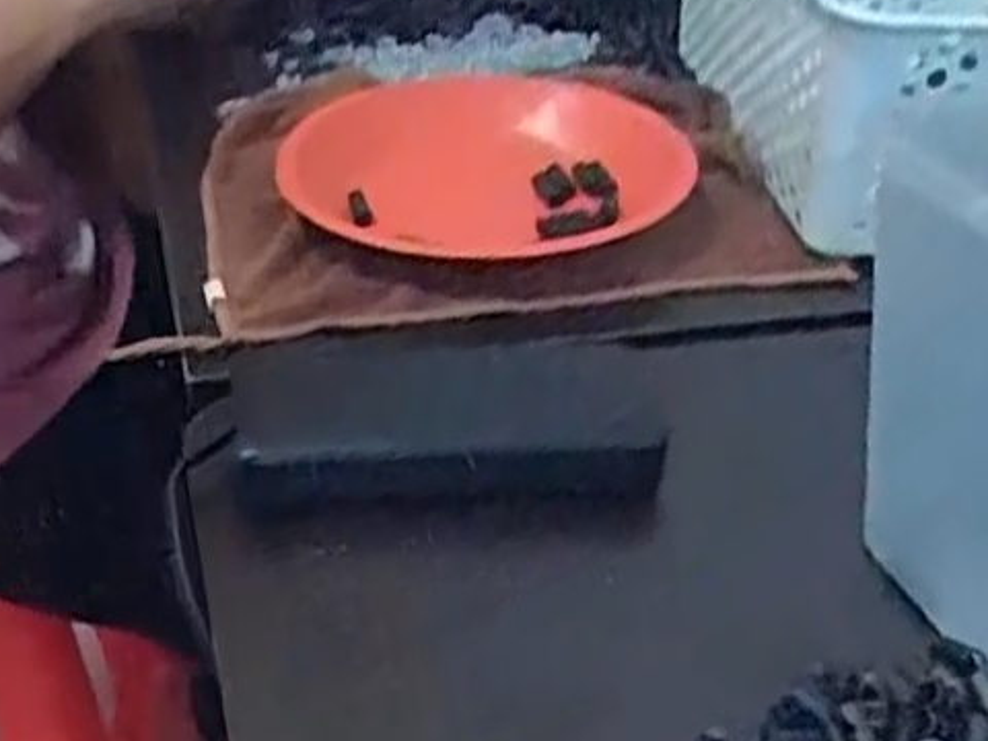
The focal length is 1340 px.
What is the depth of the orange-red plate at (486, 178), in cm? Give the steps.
Endpoints: (273, 168), (699, 168)
True size ~ 21.6 cm
Apparent size = 699 - 273 = 426 px
Distance = focal length * true size / apparent size = 1340 * 21.6 / 426 = 67.9 cm
